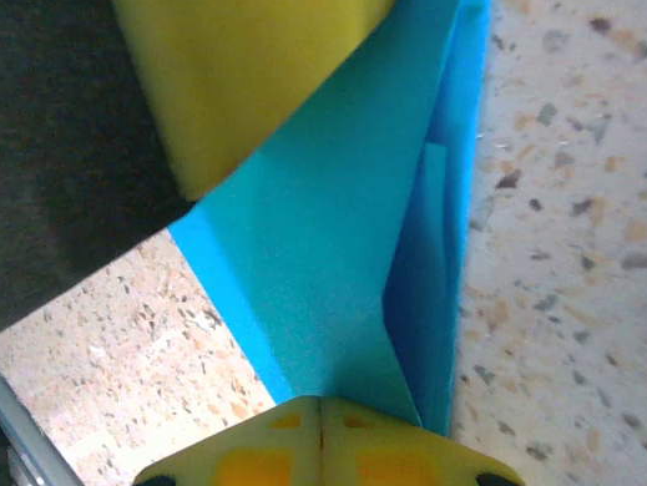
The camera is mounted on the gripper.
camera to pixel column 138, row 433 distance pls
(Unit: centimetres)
15.1 centimetres
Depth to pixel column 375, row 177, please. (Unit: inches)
2.9 inches
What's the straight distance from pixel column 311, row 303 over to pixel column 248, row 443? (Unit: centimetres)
2.6 centimetres
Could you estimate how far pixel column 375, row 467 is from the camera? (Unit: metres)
0.070 metres
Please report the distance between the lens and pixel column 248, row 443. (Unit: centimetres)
7.4 centimetres
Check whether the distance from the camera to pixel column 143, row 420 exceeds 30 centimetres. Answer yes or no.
no
